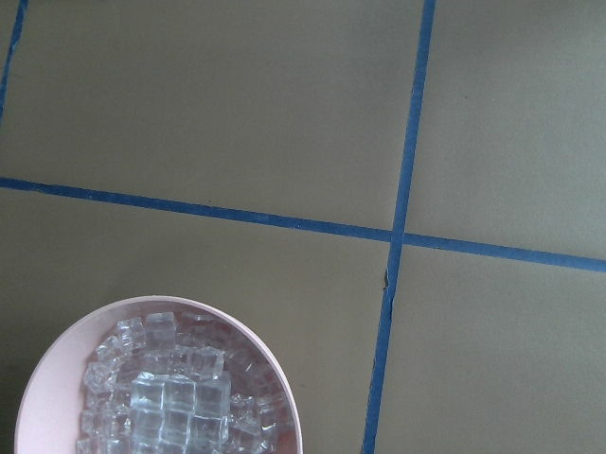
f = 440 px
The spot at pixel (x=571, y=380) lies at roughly 14.3 inches from the camera.
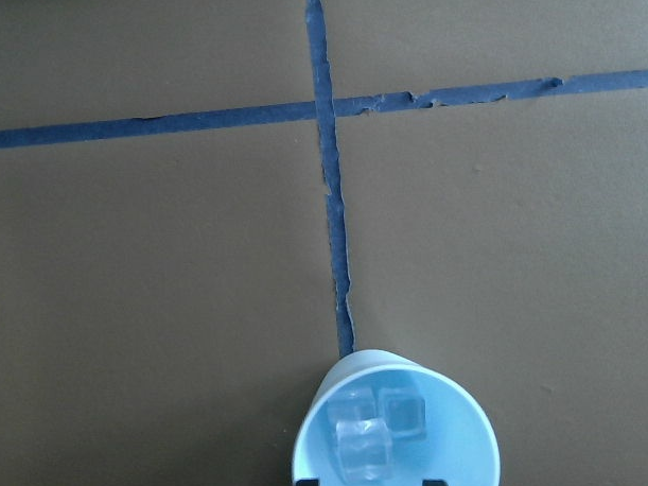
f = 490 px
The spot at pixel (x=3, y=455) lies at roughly 10.4 inches from the camera.
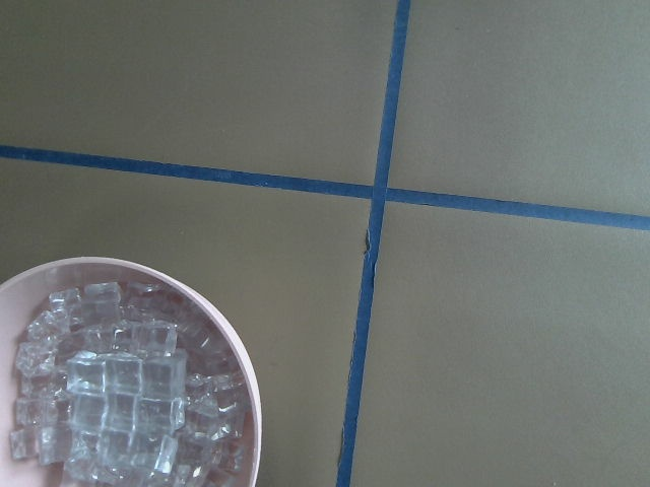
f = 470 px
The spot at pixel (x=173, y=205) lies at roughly 14.7 inches from the camera.
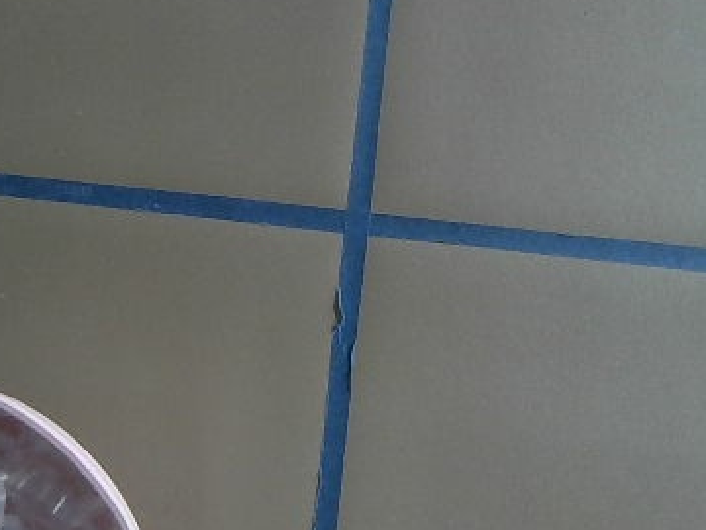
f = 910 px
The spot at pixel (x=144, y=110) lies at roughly 15.4 inches from the camera.
